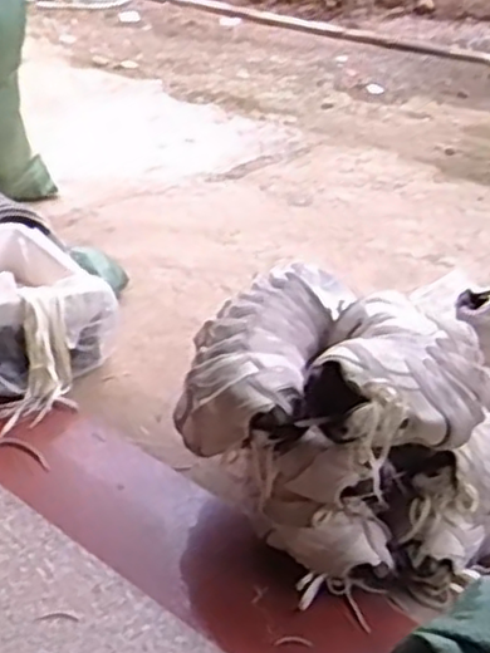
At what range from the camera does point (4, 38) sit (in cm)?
207.3

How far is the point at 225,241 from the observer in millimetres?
2314

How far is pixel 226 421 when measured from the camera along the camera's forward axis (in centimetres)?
113.2

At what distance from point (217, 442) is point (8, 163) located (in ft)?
4.611

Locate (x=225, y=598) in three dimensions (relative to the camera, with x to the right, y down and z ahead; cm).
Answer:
(-2.7, 37.4, 113.0)

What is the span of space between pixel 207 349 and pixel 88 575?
364mm

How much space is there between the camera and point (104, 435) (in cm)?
145.9

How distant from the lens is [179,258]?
233.9cm

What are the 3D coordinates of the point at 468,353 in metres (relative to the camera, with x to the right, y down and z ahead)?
(0.308, 0.040, 1.182)

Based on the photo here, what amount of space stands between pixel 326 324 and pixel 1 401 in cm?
59.5

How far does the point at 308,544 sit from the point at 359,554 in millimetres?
72

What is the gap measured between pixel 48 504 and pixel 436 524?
1.949 ft

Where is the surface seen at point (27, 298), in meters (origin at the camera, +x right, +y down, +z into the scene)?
(-0.383, -0.046, 1.510)

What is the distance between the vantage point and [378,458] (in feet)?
3.579

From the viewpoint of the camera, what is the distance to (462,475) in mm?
1143

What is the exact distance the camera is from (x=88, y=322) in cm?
159.3

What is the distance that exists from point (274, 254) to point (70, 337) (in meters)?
0.936

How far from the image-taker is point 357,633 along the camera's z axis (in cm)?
111.2
